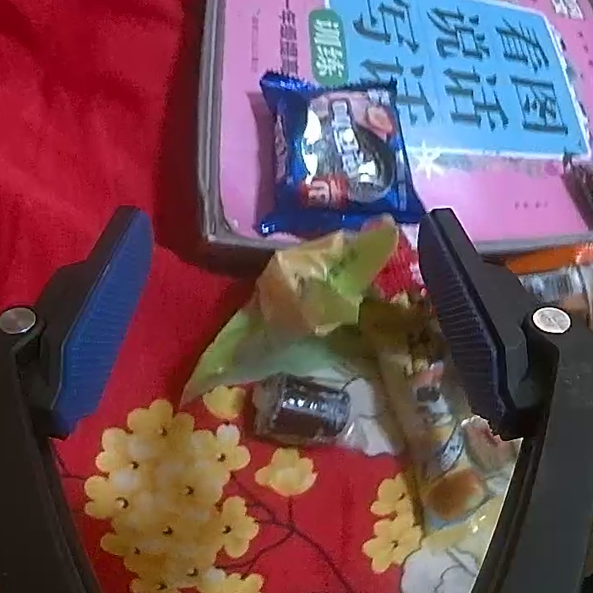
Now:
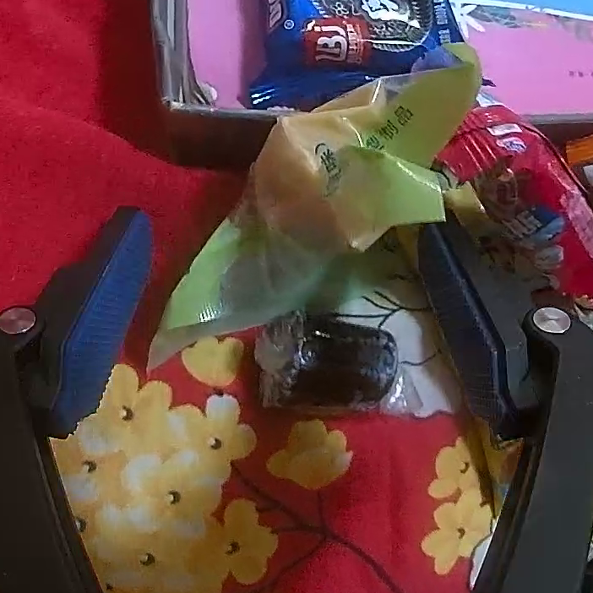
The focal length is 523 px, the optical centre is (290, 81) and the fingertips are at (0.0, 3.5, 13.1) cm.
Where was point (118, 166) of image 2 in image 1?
[168, 273]
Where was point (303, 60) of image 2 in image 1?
[298, 205]
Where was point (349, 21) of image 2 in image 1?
[332, 179]
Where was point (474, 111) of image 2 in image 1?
[397, 256]
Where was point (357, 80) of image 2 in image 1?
[336, 220]
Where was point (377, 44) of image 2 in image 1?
[351, 196]
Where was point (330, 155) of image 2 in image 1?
[302, 279]
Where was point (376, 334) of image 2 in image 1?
[337, 392]
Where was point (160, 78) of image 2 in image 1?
[201, 220]
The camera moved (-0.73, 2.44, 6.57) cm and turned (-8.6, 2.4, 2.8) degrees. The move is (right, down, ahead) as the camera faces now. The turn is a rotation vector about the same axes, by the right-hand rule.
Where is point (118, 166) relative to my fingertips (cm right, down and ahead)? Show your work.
In image 1: (168, 273)
Lens distortion: significant, but it mostly cancels in the depth
Without the rotation = (168, 273) rotated by (8.6, -2.4, -2.8) degrees = (158, 195)
Disparity in x = 158 − 118 = 40 px
Pixels from centre = 158 − 290 = -132 px
Depth = (focal length × move right − pixels from centre × move ahead) ÷ disparity = (523 × (-0.73) − (-132) × 6.57) ÷ 40 = (-381.79 − (-867.24)) ÷ 40 = 485.45 ÷ 40 = 12.1 cm
Right of the camera ≈ -4.2 cm
Down from the camera ≈ 2.1 cm
From the fingertips = (right, down, depth) − fingertips = (-4.2, 2.1, 12.1) − (0.0, 3.5, 13.1) = (-4.2, -1.4, -1.0) cm
Between the fingers? maybe
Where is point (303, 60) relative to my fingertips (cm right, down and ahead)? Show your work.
In image 1: (298, 205)
Lens distortion: too large to triangulate
Depth ≈ 14.4 cm
Right of the camera = (x − centre x) × depth ÷ focal length = (303 − 290) × 14.4 ÷ 523 = 0.4 cm
Down from the camera = (y − centre y) × depth ÷ focal length = (60 − 81) × 14.4 ÷ 523 = -0.6 cm
From the fingertips = (right, down, depth) − fingertips = (0.4, -0.6, 14.4) − (0.0, 3.5, 13.1) = (0.4, -4.1, 1.3) cm
Between the fingers? no
